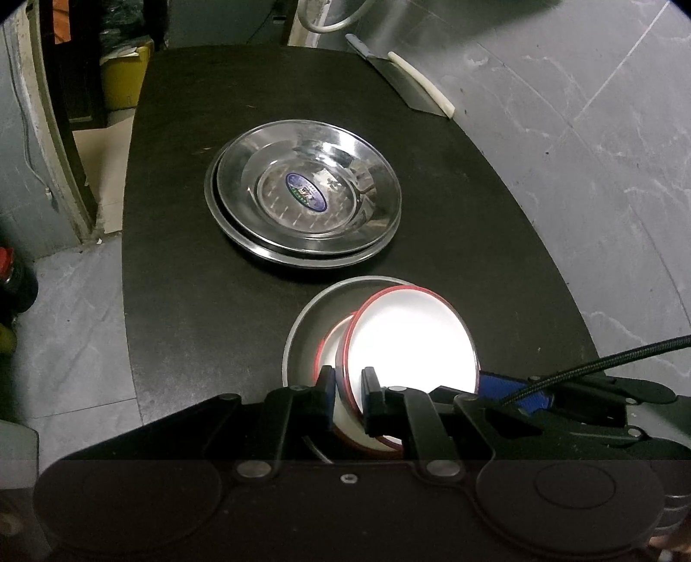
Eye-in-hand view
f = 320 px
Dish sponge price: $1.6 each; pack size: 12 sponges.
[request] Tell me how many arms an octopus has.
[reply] An octopus has eight arms.
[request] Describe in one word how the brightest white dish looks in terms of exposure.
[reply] Overexposed
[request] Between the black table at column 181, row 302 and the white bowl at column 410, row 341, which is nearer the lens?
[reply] the white bowl
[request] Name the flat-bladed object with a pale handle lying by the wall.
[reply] A knife or cleaver
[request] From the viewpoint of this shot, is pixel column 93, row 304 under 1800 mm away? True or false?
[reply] true
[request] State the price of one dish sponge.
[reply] One dish sponge costs $1.6.
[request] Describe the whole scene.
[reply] A dark table with a curved edge stands beside a grey marbled tile wall. On it are stacked shiny metal dishes, red-rimmed white dishes resting in a metal one, and a flat blade with a pale handle. A black gripper reaches in from the bottom, and a doorway is visible at the upper left.
